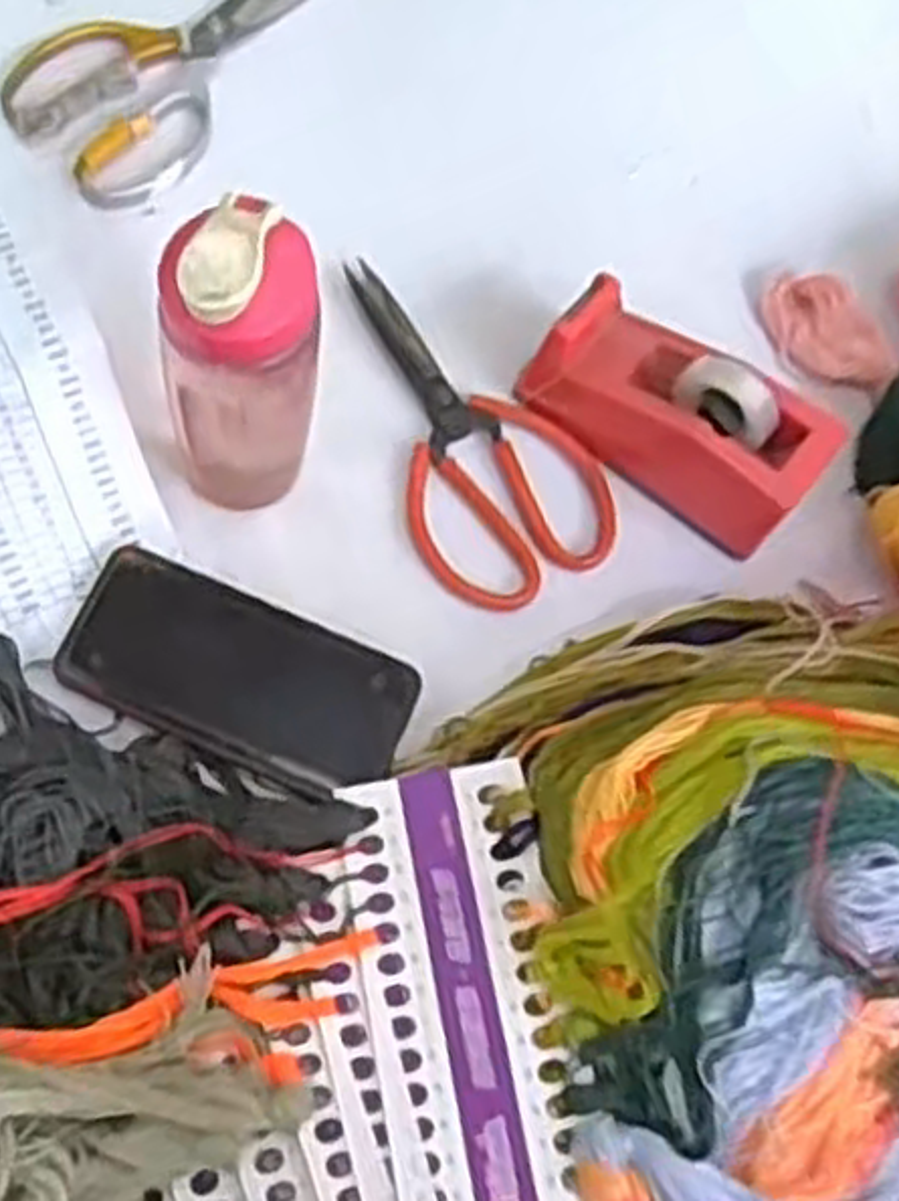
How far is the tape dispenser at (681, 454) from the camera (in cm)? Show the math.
Edges: (555, 320), (803, 500)
Real size across the line of sight ≈ 15.4 cm
Apparent size = √((803 - 555)² + (500 - 320)²) = 306 px
Focal length ≈ 1360 px
Depth = focal length × real size / apparent size = 1360 × 15.4 / 306 = 68.4 cm
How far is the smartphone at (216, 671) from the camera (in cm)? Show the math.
Edges: (80, 608), (398, 748)
Real size across the line of sight ≈ 16.8 cm
Apparent size = √((398 - 80)² + (748 - 608)²) = 347 px
Depth = focal length × real size / apparent size = 1360 × 16.8 / 347 = 65.8 cm
